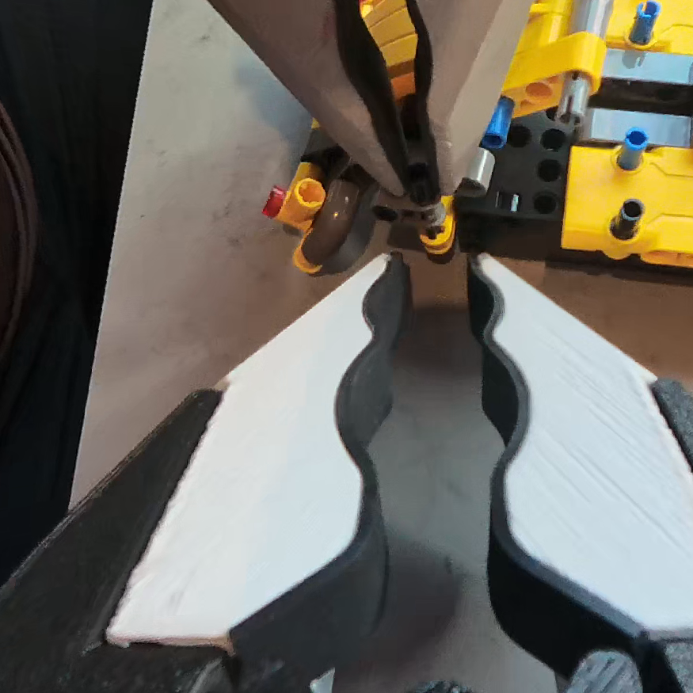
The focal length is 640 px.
Along the viewing direction, how far away is the spot at [526, 622] in cm? No need to be exact. Answer: Close to 7 centimetres.
Along the viewing direction, how far away is the spot at [39, 435] in cm? No need to be exact. Answer: Close to 31 centimetres.
Along the viewing direction, how far away is the spot at [170, 623] in cm? No need to be exact. Answer: Close to 7 centimetres.
Along the viewing direction, how far away is the spot at [255, 422] in cm? No need to be exact. Answer: Close to 9 centimetres.
Along the viewing direction, how far away is the spot at [255, 493] in cm? No need to be exact. Answer: Close to 8 centimetres.
Along the viewing direction, how far away is the spot at [592, 603] in cm? No need to be exact. Answer: Close to 6 centimetres.
